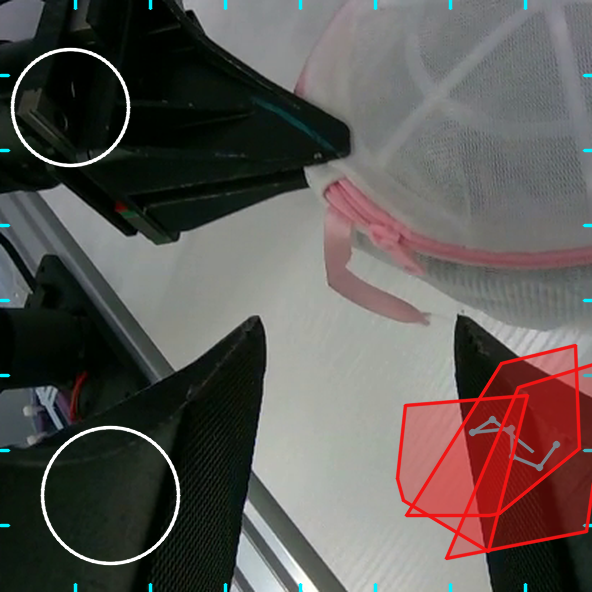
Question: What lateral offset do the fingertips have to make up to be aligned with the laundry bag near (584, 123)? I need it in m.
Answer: That's 0.062 m right.

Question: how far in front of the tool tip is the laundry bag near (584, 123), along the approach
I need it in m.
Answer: The laundry bag near (584, 123): 0.045 m.

